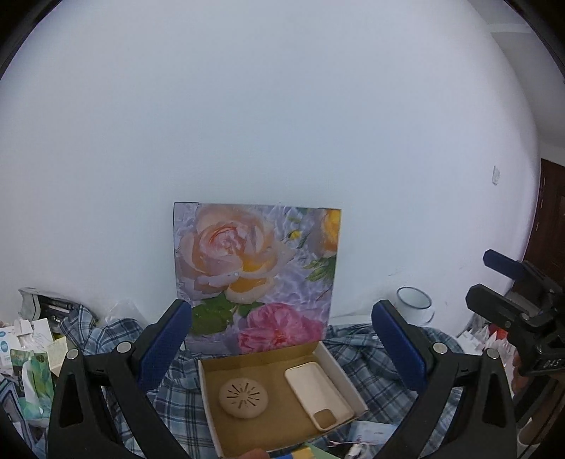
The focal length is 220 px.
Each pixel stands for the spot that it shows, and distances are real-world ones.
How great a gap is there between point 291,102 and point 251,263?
29.0 centimetres

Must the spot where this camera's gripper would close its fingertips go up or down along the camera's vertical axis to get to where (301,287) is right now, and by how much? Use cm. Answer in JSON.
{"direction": "down", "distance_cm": 5.6}

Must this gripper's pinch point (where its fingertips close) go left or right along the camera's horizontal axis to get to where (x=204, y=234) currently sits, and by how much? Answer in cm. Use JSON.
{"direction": "left", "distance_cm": 12.7}

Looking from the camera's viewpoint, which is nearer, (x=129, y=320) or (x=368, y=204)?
(x=129, y=320)

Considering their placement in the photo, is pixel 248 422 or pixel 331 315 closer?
pixel 248 422

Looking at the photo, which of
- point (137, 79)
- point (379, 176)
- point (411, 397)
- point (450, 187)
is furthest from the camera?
point (450, 187)

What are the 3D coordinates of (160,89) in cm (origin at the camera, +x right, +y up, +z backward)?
(-20.1, 24.6, -25.3)

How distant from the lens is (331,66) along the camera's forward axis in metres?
0.315

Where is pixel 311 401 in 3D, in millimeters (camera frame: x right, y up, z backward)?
(50, -278, -292)

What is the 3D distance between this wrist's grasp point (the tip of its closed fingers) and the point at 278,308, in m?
0.274

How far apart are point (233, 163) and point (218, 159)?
0.027m

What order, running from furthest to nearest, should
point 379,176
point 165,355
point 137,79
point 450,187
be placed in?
point 450,187
point 379,176
point 137,79
point 165,355

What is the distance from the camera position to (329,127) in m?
0.360

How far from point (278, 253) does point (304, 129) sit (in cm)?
22.5

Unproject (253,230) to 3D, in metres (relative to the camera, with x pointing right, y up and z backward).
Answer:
(-0.047, 0.013, -0.356)

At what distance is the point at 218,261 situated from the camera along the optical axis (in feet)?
1.148

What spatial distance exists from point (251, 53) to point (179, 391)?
59.4 cm

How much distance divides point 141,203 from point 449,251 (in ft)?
2.967

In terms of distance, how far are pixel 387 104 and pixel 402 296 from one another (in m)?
0.477

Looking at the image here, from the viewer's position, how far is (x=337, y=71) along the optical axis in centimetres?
32.1

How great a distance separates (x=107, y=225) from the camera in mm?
297

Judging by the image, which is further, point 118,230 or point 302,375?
point 302,375

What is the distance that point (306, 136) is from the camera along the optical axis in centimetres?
35.5

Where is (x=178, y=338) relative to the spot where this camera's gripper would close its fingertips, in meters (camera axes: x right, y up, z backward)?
(-0.049, -0.013, 0.045)

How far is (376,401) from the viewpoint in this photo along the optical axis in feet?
0.928

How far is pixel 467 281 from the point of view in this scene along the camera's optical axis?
76.5cm

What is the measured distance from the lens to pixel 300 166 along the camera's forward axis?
1.217 feet
